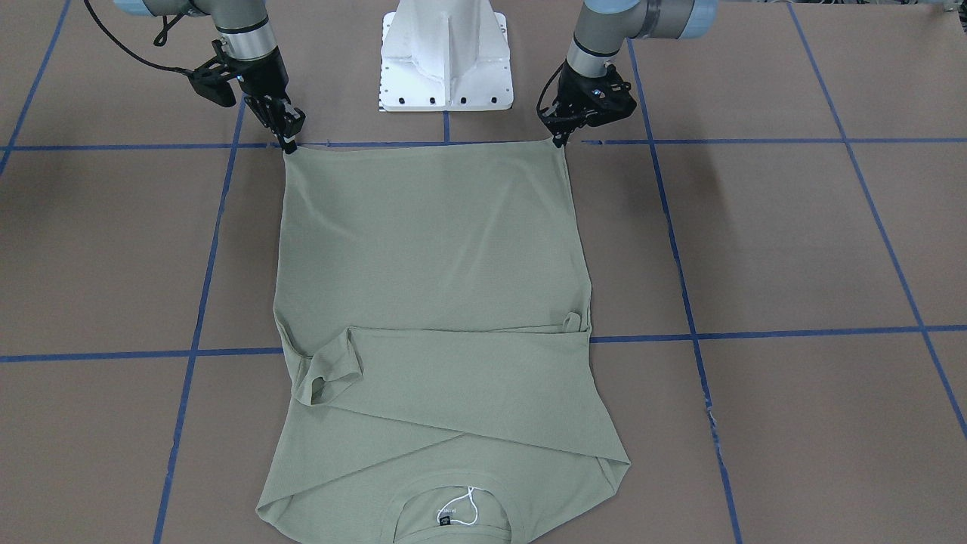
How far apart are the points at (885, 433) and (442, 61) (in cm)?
97.1
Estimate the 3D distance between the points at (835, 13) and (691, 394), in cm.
100.5
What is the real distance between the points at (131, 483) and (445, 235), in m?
0.59
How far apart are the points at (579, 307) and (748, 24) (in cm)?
82.2
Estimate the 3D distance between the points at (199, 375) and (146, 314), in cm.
14.5
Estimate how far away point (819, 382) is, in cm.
83.9
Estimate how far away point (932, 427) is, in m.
0.81
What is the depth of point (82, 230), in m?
0.89
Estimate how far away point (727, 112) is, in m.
1.07
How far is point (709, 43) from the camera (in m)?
1.14
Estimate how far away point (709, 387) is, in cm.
82.2
